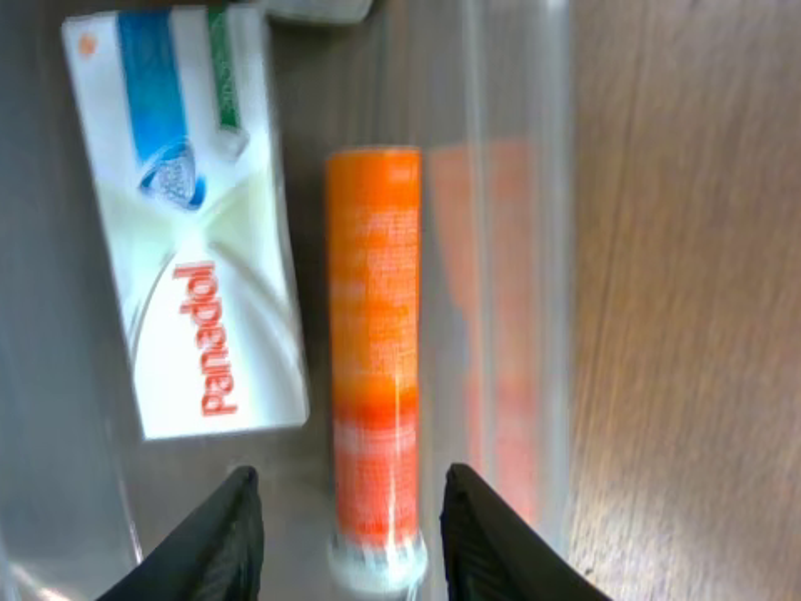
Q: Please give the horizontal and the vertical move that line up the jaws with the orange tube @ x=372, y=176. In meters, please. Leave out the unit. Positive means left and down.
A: -0.005, -0.037
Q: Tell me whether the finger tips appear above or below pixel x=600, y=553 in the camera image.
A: above
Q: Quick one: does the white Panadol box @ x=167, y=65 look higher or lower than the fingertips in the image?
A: higher
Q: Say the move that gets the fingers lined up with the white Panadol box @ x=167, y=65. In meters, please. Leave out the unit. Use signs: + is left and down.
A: 0.049, -0.066
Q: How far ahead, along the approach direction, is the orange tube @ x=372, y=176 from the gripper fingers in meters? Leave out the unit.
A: 0.082
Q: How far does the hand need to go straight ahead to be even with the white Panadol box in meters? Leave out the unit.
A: 0.084
